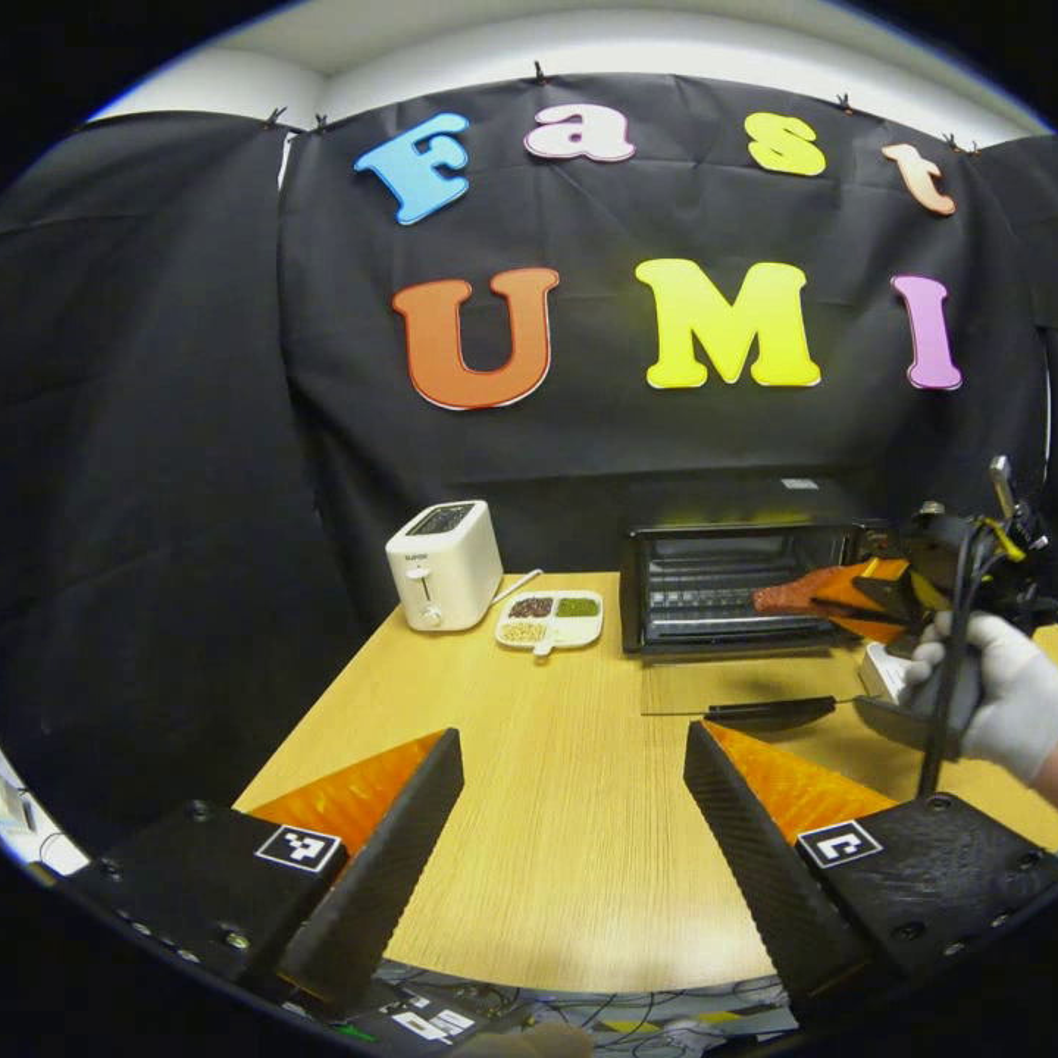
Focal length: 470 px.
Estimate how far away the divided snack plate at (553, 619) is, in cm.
69.1
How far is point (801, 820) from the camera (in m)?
0.082
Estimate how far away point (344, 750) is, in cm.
44.9
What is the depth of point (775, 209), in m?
0.643
